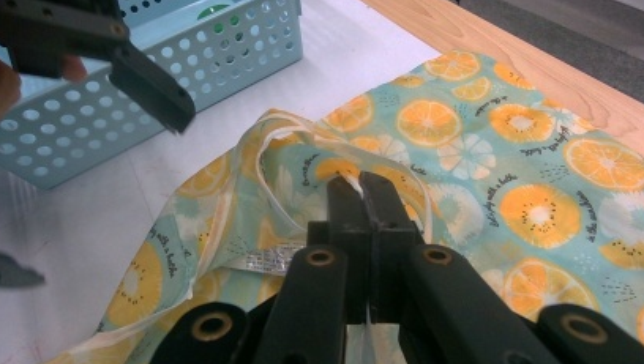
Which one is less deep in the scene, the spot at (597, 63) or the spot at (172, 306)?
[1] the spot at (597, 63)
[2] the spot at (172, 306)

[2]

Work out how far the spot at (422, 345) is from the camera's viewpoint.
[1] 184mm
[2] 39mm
[3] 110mm
[4] 66mm

[4]

Looking at this photo, what's the depth of the spot at (218, 308)?
[1] 28mm
[2] 60mm

[2]

Quick one: depth of the spot at (521, 342)?
[1] 71mm
[2] 49mm

[2]

which is deeper the spot at (348, 229) or the spot at (281, 30)
[1] the spot at (281, 30)
[2] the spot at (348, 229)

[1]

Roughly how far is the spot at (281, 30) from the spot at (597, 63) in the actual scene?
[1] 1329mm
[2] 129mm
[3] 280mm
[4] 611mm

[1]

